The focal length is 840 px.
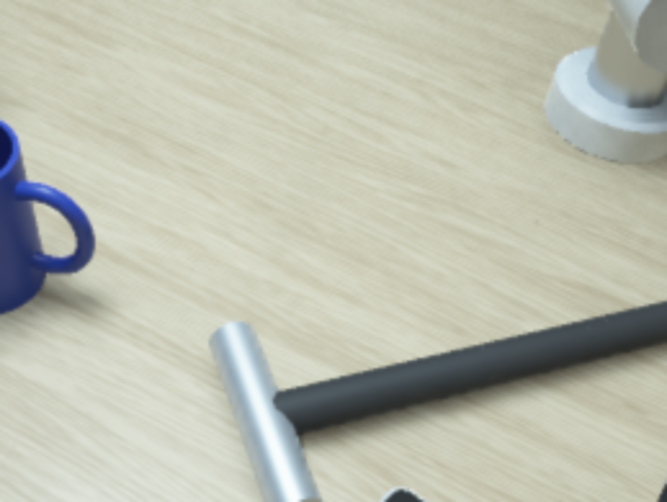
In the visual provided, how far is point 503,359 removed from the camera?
1.482 ft

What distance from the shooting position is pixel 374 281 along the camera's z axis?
1.688 feet

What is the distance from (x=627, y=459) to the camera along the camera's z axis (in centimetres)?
44.3

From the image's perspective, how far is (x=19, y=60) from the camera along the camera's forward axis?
62.8cm

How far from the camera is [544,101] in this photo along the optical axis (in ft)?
2.199
